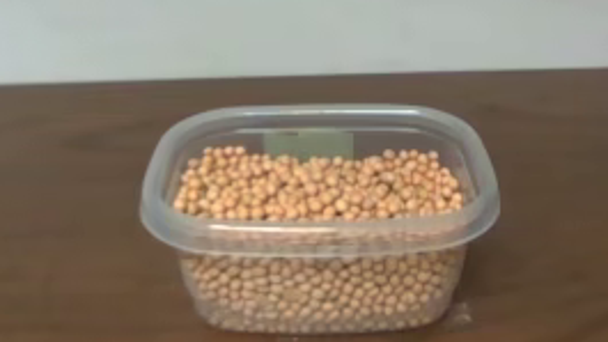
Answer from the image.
1. depth of point 544,40
1. 140 millimeters
2. 293 millimeters
3. 67 millimeters
4. 612 millimeters
4
2. depth of point 453,131
1. 1571 millimeters
2. 377 millimeters
3. 769 millimeters
4. 185 millimeters
2
3. depth of point 143,249
1. 419 millimeters
2. 846 millimeters
1
4. depth of point 26,232
1. 439 millimeters
2. 288 millimeters
1
5. depth of point 558,336
1. 218 millimeters
2. 139 millimeters
3. 89 millimeters
4. 341 millimeters
4
6. depth of point 60,113
1. 203 millimeters
2. 120 millimeters
3. 580 millimeters
4. 343 millimeters
3
7. Where along the depth axis is point 315,145, counting from the camera?
1. 249 millimeters
2. 629 millimeters
3. 396 millimeters
4. 1001 millimeters
3
